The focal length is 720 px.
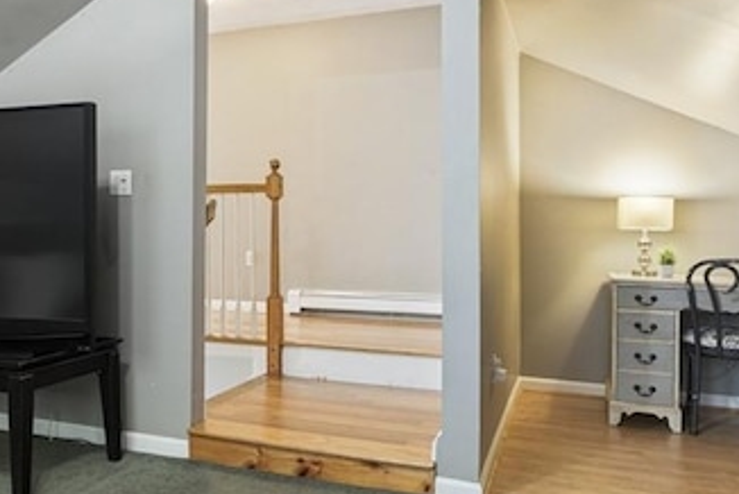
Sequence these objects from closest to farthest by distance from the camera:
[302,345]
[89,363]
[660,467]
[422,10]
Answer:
[89,363], [660,467], [302,345], [422,10]

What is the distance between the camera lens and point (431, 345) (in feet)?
14.3

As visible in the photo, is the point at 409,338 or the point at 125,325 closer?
the point at 125,325

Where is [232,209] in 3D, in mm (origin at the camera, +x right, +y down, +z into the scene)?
(-1117, -304, 5676)

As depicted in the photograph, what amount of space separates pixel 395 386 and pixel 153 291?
162cm

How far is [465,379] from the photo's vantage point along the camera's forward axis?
9.01 ft

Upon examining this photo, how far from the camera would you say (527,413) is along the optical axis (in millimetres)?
4152

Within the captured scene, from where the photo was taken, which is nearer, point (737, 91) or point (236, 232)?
point (737, 91)

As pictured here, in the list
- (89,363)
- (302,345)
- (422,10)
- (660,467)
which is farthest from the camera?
(422,10)

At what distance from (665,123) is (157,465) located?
343 cm

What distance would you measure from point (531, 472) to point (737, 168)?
2.33m

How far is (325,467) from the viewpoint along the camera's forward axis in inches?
113

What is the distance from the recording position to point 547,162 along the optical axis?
466cm

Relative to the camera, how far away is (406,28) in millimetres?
5540

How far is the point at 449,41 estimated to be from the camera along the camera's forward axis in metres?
2.75

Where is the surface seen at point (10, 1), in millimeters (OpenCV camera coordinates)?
(-1517, -1041, 2835)

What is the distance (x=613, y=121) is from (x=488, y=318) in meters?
2.08

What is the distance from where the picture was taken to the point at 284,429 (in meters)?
3.17

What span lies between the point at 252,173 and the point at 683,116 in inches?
125

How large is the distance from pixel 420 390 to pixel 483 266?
1417 millimetres

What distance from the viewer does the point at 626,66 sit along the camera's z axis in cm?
388

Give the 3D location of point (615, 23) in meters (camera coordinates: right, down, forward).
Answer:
(1.03, -0.96, 3.23)

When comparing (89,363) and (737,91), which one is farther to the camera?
(737,91)
